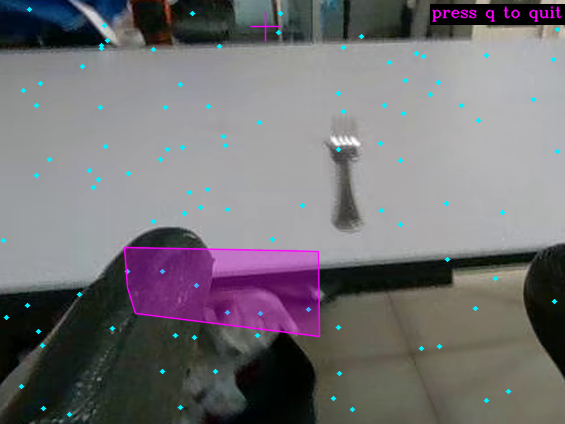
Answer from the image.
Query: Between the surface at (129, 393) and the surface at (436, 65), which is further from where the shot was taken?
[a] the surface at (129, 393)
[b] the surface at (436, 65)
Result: b
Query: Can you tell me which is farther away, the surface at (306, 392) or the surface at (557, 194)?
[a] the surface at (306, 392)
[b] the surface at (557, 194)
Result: a
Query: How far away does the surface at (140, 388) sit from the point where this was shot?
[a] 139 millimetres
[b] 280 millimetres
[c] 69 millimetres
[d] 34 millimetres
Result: c
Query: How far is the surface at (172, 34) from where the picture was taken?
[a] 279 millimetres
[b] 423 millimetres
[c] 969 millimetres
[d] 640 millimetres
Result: c
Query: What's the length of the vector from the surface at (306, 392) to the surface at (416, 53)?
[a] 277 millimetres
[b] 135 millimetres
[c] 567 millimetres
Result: c
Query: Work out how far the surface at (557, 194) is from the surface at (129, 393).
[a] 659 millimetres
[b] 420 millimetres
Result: b
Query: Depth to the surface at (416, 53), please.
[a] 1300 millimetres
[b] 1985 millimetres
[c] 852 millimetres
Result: c
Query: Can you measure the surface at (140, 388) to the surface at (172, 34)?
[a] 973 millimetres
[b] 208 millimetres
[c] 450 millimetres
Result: a
